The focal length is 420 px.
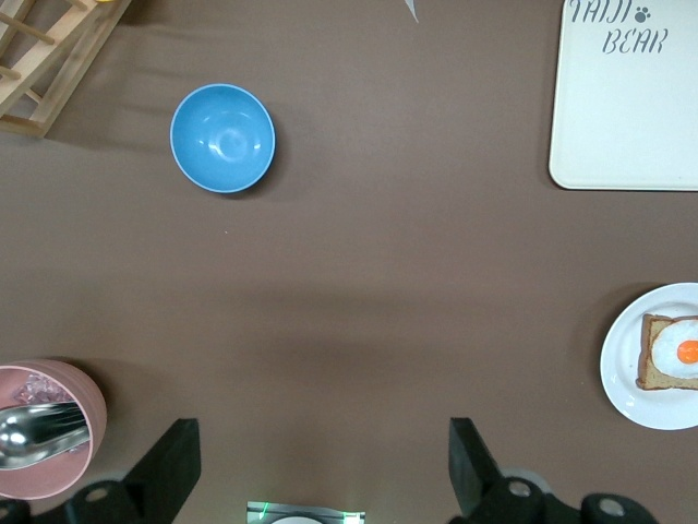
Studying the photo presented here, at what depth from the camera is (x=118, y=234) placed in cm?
61.4

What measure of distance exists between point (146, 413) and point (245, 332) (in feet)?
0.698

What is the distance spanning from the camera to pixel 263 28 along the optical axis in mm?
563

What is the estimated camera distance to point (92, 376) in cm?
65.3

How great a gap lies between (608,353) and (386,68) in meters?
0.514

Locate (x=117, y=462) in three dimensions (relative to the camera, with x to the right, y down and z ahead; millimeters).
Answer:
(-381, 316, 678)

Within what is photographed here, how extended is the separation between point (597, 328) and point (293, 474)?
52.2 centimetres

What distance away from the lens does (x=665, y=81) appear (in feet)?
1.850

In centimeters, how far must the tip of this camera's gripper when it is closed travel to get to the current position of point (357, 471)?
57.4

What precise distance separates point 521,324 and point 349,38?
0.473 m

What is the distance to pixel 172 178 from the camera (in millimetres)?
599

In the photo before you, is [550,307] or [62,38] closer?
[62,38]

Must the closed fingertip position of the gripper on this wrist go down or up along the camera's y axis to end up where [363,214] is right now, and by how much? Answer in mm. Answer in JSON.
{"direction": "up", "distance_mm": 137}

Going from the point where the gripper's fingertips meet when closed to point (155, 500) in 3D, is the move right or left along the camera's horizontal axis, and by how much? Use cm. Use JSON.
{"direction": "left", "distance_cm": 4.5}

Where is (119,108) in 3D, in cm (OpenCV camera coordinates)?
(-32.5, -22.0, 58.4)

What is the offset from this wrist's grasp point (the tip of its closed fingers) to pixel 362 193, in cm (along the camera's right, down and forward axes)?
(2.5, -16.5, 43.4)

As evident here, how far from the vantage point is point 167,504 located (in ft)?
0.411

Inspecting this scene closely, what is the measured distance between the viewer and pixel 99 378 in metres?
0.654

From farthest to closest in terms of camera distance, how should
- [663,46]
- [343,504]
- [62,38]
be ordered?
[343,504] > [663,46] > [62,38]

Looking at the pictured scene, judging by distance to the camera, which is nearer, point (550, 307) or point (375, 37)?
point (375, 37)

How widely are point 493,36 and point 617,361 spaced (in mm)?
498

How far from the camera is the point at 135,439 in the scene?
671mm

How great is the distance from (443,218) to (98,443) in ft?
1.931

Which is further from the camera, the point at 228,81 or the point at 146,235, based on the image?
the point at 146,235

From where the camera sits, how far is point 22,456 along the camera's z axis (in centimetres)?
59.2

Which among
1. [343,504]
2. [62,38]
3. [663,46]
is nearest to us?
[62,38]

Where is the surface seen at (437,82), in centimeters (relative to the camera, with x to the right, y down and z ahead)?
(11.6, -25.0, 57.1)
